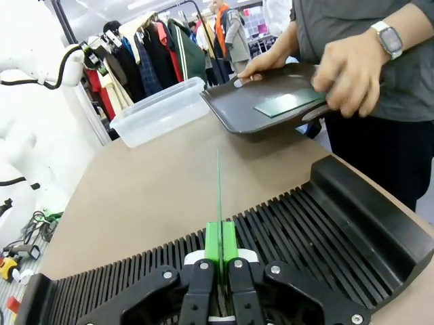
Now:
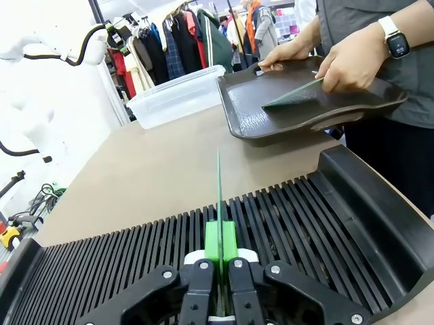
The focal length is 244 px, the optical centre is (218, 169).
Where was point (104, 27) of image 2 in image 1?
[80, 48]
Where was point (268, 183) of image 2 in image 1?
[267, 197]
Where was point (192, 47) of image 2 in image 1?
[166, 58]
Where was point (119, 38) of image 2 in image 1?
[96, 59]
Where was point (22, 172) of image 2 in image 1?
[9, 200]
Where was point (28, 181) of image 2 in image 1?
[16, 208]
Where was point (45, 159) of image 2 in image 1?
[33, 186]
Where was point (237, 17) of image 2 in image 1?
[206, 22]
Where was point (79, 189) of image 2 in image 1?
[74, 216]
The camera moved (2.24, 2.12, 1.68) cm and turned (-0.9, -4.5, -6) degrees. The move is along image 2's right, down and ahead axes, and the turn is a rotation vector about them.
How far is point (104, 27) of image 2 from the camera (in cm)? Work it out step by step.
Match in image 1: (80, 48)
Lens distortion: too large to triangulate
Depth ≈ 69.9 cm
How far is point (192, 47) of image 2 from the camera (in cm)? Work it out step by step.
Match in image 1: (166, 58)
Lens distortion: too large to triangulate
Depth ≈ 169.8 cm
